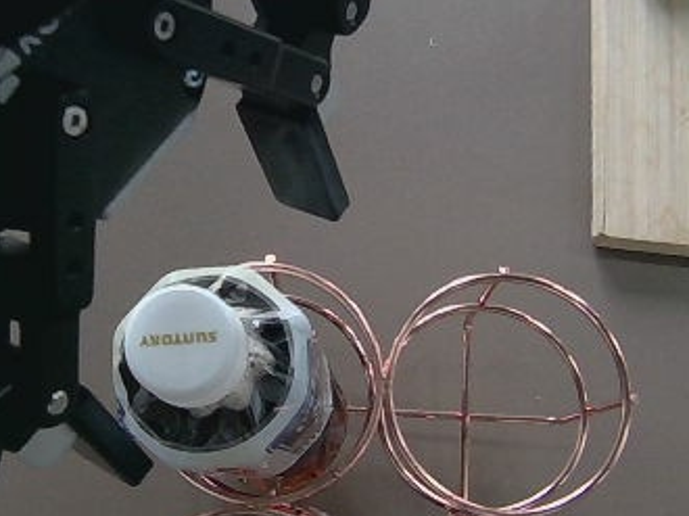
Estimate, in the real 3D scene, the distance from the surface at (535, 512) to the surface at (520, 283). The 3D distance between the surface at (535, 512) and the surface at (520, 283) comes to 115 millimeters.
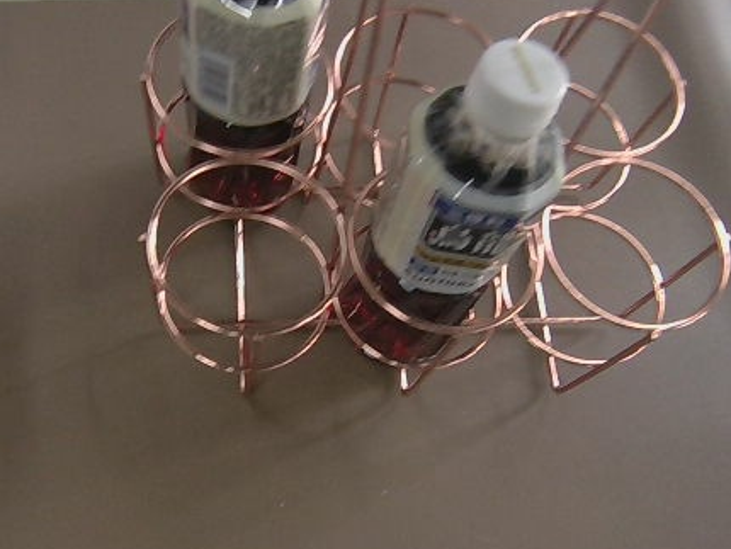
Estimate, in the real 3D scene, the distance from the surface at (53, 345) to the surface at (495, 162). The 3D distance between the surface at (53, 345) and the surface at (495, 162) comes to 259 millimeters.
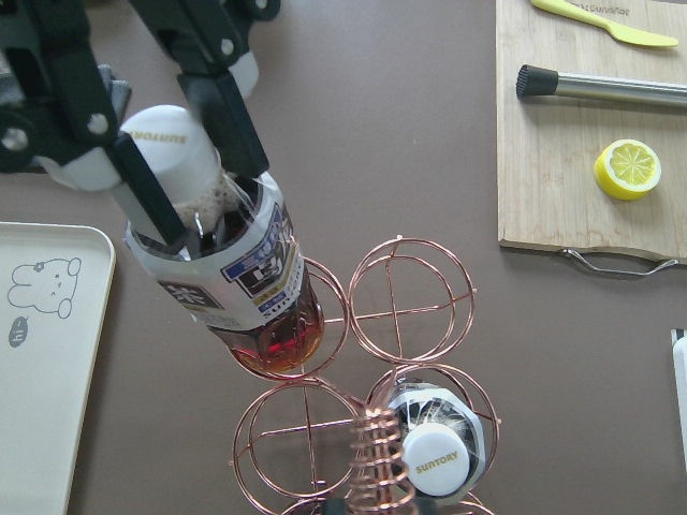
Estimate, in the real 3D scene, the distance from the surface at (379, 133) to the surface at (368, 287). The 3D distance between the surface at (379, 133) and the surface at (368, 287) comes to 172 millimeters.
